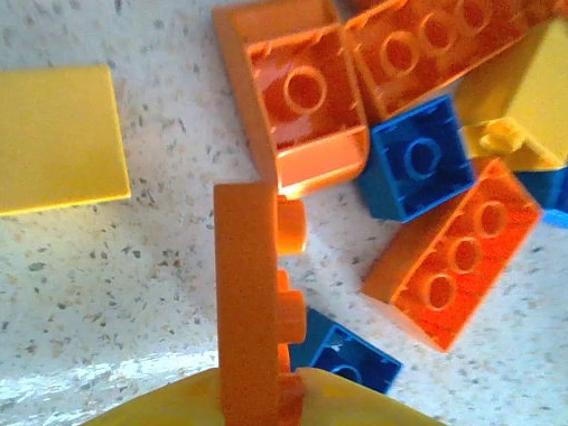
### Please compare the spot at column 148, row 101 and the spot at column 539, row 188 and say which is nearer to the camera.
The spot at column 148, row 101 and the spot at column 539, row 188 differ in depth, and the closer of them is the spot at column 148, row 101.

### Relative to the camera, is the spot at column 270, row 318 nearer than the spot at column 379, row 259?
yes

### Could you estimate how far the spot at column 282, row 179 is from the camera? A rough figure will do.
The camera is separated from the spot at column 282, row 179 by 13 cm.

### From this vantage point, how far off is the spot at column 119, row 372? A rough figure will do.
As far as I can tell, the spot at column 119, row 372 is 14 cm from the camera.

